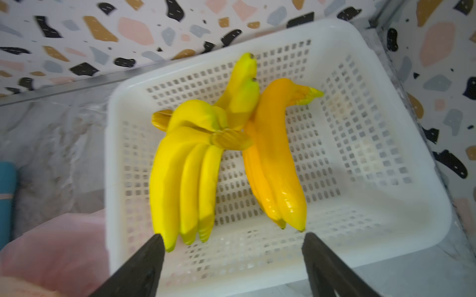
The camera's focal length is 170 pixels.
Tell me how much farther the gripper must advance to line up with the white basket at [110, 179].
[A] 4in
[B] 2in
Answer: [A] 4in
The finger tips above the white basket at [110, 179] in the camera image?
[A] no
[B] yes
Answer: [A] no
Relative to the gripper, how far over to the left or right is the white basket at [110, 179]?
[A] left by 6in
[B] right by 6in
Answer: [A] left by 6in
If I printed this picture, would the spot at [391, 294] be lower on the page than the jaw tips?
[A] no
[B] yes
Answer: [B] yes
